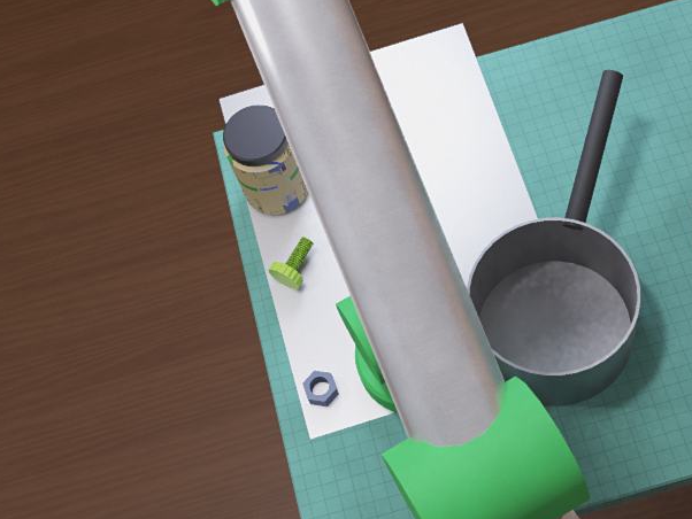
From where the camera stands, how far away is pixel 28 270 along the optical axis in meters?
2.59

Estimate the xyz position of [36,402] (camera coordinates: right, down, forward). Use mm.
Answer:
(-570, 263, 2469)

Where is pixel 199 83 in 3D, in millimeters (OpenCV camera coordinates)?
(-299, -361, 2725)

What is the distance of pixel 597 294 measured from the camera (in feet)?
4.56

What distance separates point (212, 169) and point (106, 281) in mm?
303

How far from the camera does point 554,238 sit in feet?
4.49

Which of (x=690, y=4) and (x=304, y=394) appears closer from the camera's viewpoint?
(x=304, y=394)

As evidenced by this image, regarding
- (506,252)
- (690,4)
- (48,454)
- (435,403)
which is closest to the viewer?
(435,403)

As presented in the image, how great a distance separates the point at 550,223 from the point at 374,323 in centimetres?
56.4

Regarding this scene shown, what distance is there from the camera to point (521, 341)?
4.527ft

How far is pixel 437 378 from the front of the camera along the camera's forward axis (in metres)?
0.80

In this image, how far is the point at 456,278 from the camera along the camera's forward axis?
2.683 feet

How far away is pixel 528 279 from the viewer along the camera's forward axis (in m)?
1.41

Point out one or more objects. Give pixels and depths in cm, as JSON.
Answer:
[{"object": "jar", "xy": [263, 160], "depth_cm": 138.9}, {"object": "bolt", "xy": [292, 265], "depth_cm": 143.6}, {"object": "nut", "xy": [315, 380], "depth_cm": 139.1}]

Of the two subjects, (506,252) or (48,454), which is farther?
(48,454)

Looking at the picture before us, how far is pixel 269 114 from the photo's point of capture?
1.41 meters

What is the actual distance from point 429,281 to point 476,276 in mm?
541

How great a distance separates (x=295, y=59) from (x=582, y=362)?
657 millimetres
